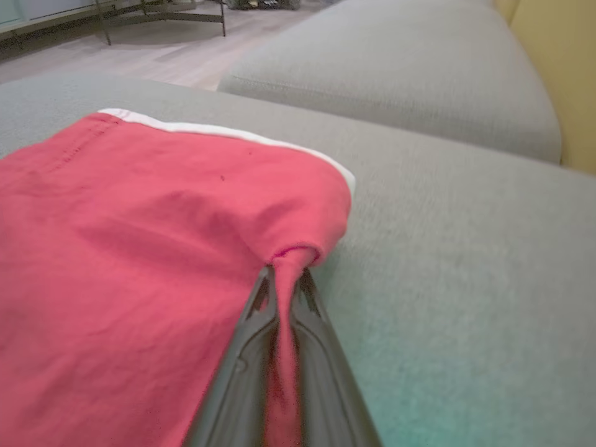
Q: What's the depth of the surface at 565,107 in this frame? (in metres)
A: 0.512 m
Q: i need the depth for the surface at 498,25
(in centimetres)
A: 83.4 cm
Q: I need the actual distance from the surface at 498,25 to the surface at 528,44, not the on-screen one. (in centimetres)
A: 8.9 cm
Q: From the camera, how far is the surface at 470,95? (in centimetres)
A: 45.5 cm
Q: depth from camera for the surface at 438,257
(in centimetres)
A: 16.5 cm
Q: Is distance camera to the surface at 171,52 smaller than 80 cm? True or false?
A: False
